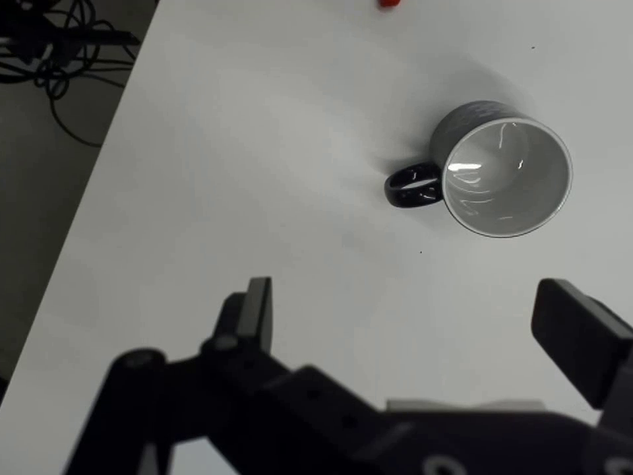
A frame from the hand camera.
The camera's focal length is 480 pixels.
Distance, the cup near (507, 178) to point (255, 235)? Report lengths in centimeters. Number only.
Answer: 23.8
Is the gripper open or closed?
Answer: The gripper is open.
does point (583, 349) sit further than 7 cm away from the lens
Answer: yes
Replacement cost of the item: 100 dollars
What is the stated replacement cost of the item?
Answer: 100 dollars
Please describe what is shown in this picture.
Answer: A mug with a dark handle and a pale interior rests on a white surface beneath a black gripper, with a small red object at the top edge and dark cables at the upper left.
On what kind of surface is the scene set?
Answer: The scene is set on a plain white tabletop.
